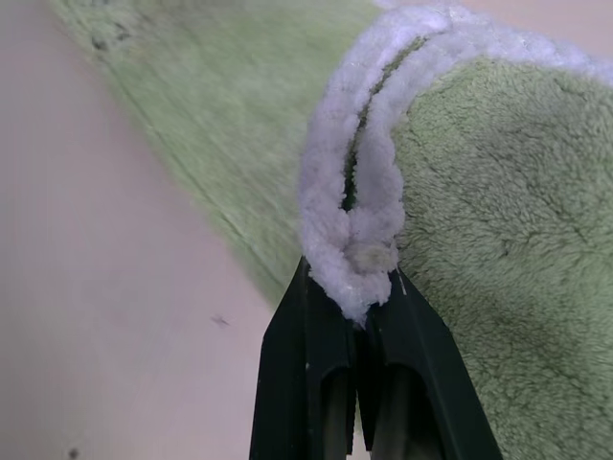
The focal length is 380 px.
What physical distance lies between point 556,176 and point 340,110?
54mm

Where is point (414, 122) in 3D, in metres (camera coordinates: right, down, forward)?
(0.028, -0.027, 0.095)

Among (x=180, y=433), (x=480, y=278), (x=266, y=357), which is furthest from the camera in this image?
(x=180, y=433)

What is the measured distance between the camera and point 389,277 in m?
0.068

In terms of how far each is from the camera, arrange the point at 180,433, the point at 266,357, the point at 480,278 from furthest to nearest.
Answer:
the point at 180,433 > the point at 480,278 > the point at 266,357

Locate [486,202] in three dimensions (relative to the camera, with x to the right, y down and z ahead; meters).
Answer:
(0.044, -0.006, 0.089)

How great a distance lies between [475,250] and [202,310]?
0.297 feet

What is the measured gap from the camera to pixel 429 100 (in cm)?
9.6

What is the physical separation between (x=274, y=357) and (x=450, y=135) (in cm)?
6.9

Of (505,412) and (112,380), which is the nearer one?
(505,412)

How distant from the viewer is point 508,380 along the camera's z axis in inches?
3.04

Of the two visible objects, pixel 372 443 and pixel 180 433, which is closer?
pixel 372 443

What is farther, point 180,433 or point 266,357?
point 180,433

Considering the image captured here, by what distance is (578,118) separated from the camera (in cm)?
9.0

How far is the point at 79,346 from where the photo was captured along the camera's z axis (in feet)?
0.438

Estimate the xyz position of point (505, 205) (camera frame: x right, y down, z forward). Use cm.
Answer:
(4.8, -0.5, 8.8)

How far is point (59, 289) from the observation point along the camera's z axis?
0.468 feet

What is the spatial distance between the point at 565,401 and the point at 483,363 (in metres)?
0.017

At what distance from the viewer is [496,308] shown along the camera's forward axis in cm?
8.3

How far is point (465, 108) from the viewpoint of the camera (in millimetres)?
95

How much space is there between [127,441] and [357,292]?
0.338 feet

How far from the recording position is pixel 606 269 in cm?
8.3

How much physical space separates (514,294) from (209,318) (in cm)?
9.4
